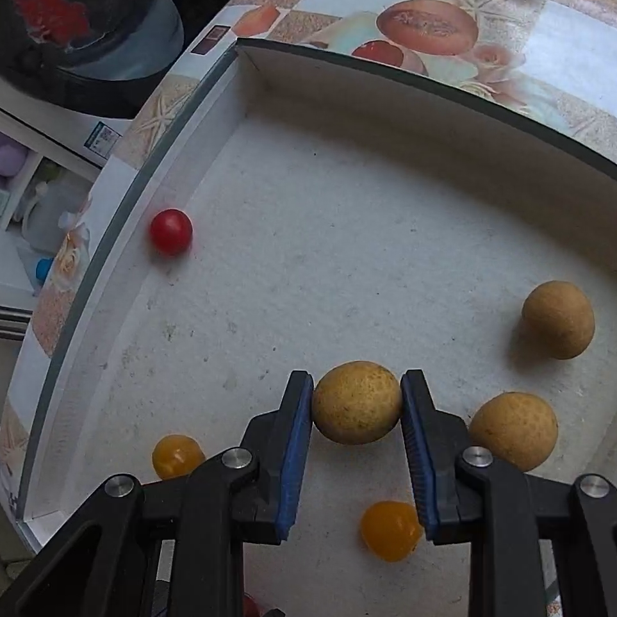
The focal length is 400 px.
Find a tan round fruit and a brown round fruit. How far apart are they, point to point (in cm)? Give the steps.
Tan round fruit: pixel (358, 400), depth ≈ 10.7 cm
Brown round fruit: pixel (557, 313), depth ≈ 10.9 cm
Difference in the image plane ≈ 6.5 cm
Depth difference = 10.9 − 10.7 = 0.2 cm
Distance = √(difference in the image plane² + depth difference²) = √(6.5² + 0.2²) = 6.5 cm
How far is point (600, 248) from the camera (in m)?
0.126
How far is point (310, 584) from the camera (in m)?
0.125
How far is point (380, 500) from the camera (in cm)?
12.7
